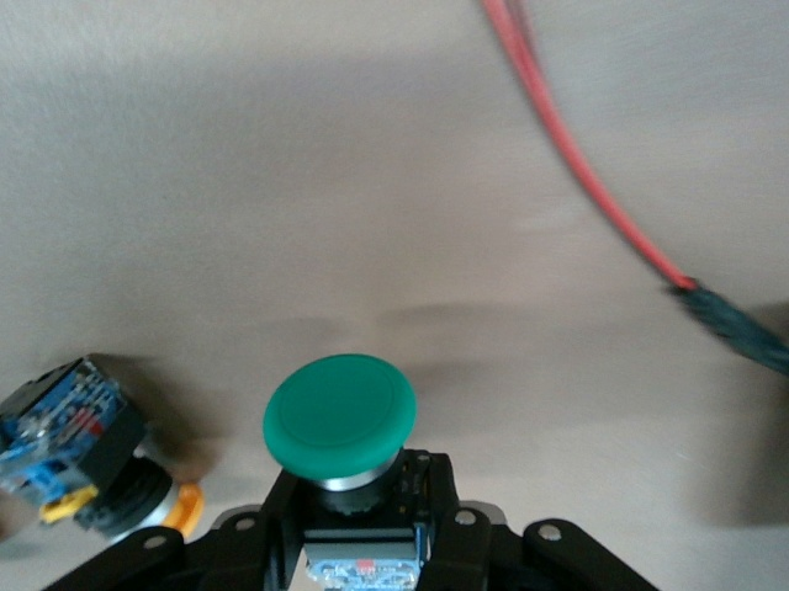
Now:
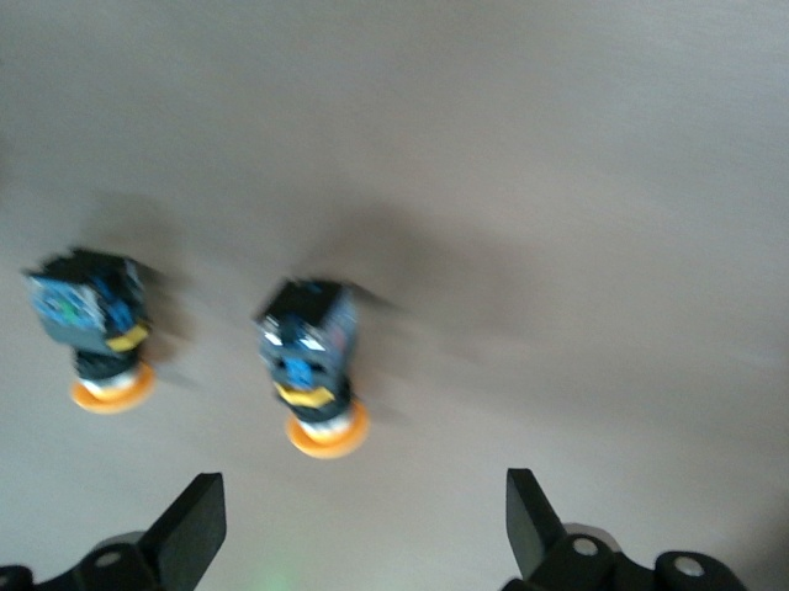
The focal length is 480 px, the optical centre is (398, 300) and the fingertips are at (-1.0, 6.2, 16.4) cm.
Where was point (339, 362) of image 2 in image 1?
[87, 448]
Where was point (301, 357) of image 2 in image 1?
[37, 463]
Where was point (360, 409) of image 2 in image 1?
[197, 488]
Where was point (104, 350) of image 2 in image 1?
out of view
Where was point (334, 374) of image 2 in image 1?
[75, 467]
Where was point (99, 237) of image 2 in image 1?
out of view
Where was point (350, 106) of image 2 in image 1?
out of view
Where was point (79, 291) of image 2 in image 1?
out of view
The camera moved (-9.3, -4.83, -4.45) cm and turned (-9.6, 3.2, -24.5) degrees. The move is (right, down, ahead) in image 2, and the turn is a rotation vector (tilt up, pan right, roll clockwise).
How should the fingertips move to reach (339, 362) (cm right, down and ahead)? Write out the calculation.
In image 1: (87, 448)
Lens distortion: small
With the camera's turn undone = (87, 448) rotated by (9.6, -3.2, 24.5) degrees = (35, 220)
Shift in x = 35 − 339 = -304 px
Pixels from centre = 35 − 398 = -363 px
Depth = (focal length × move right − pixels from centre × move ahead) ÷ shift = (480 × (-9.3) − (-363) × (-4.45)) ÷ (-304) = (-4464 − 1615.35) ÷ (-304) = -6079.35 ÷ (-304) = 20.0 cm
Right of the camera = (x − centre x) × depth ÷ focal length = (339 − 398) × 20.0 ÷ 480 = -2.5 cm
Down from the camera = (y − centre y) × depth ÷ focal length = (362 − 300) × 20.0 ÷ 480 = 2.6 cm
From the fingertips = (right, down, depth) − fingertips = (-2.5, 2.6, 20.0) − (-1.0, 6.2, 16.4) = (-1.5, -3.6, 3.6) cm
Between the fingers? no
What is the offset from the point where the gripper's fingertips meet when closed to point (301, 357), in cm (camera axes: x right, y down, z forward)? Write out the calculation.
In image 1: (37, 463)
Lens distortion: small
With the camera's turn undone = (37, 463) rotated by (9.6, -3.2, 24.5) degrees = (-20, 213)
Shift in x = -20 − 301 = -321 px
Pixels from centre = -20 − 398 = -418 px
Depth = (focal length × move right − pixels from centre × move ahead) ÷ shift = (480 × (-9.3) − (-418) × (-4.45)) ÷ (-321) = (-4464 − 1860.1) ÷ (-321) = -6324.1 ÷ (-321) = 19.7 cm
Right of the camera = (x − centre x) × depth ÷ focal length = (301 − 398) × 19.7 ÷ 480 = -4.0 cm
Down from the camera = (y − centre y) × depth ÷ focal length = (357 − 300) × 19.7 ÷ 480 = 2.3 cm
From the fingertips = (right, down, depth) − fingertips = (-4.0, 2.3, 19.7) − (-1.0, 6.2, 16.4) = (-3.0, -3.9, 3.3) cm
Between the fingers? no
